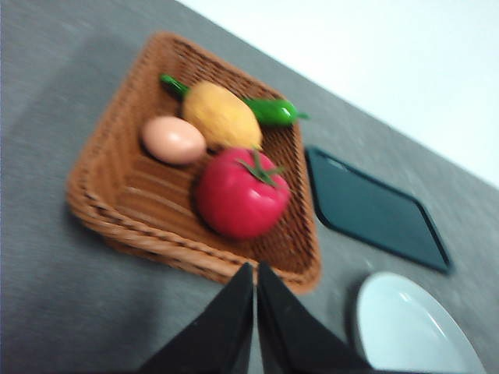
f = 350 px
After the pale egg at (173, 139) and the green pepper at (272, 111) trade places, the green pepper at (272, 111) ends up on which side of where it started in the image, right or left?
Left

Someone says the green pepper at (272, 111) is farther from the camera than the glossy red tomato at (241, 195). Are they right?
Yes

